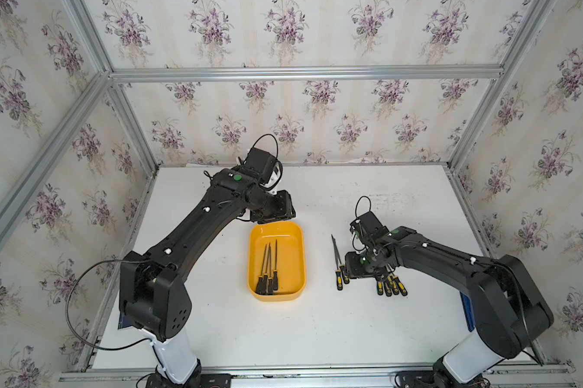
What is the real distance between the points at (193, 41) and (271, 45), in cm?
22.4
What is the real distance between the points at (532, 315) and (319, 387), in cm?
50.4
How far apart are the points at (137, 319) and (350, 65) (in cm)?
87.8
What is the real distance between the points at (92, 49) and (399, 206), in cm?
105.6
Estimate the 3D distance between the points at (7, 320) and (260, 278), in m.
0.559
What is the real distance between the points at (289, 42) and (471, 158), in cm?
78.7
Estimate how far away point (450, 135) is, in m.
1.188
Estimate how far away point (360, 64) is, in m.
0.976
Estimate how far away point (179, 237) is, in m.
0.500
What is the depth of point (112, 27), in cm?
87.1
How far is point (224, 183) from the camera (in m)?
0.592
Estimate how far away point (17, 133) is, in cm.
67.3
